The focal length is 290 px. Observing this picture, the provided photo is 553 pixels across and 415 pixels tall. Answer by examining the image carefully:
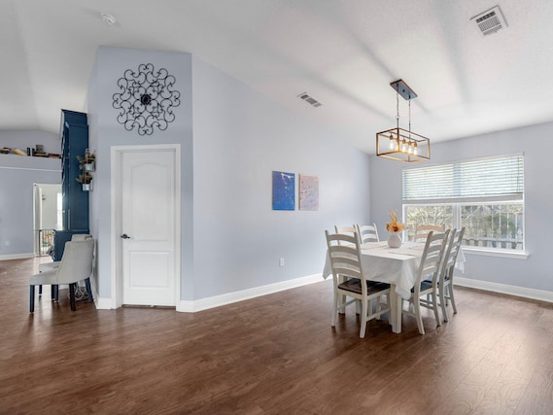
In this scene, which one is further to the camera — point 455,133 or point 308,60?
point 455,133

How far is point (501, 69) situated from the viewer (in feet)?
9.62

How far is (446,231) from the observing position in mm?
3011

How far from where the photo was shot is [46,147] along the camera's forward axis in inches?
316

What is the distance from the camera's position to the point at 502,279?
426cm

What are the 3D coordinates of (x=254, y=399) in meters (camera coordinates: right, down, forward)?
(-0.15, 1.27, 1.91)

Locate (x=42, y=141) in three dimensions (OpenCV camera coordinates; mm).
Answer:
(-6426, -1811, 7998)

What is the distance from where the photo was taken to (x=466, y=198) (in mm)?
4681

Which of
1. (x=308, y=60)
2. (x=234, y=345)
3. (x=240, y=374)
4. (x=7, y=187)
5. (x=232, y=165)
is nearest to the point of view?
(x=240, y=374)

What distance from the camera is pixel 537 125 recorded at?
13.0ft

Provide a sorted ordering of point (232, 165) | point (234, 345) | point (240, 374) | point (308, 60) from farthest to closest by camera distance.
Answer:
point (232, 165) → point (308, 60) → point (234, 345) → point (240, 374)

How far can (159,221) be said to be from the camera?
12.0 feet

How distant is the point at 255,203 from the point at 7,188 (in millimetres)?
7298

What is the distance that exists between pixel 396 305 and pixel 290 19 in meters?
3.01

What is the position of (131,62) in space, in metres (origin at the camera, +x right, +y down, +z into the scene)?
(-1.82, -1.82, 3.65)

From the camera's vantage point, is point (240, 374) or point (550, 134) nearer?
point (240, 374)

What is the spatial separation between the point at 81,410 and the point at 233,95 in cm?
354

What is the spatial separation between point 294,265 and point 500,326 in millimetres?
2670

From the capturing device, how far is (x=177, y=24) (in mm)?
3029

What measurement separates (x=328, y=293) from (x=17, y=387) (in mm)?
3415

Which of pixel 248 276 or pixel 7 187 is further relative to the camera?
pixel 7 187

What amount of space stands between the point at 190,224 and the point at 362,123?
10.5ft

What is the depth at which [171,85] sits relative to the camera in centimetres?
355
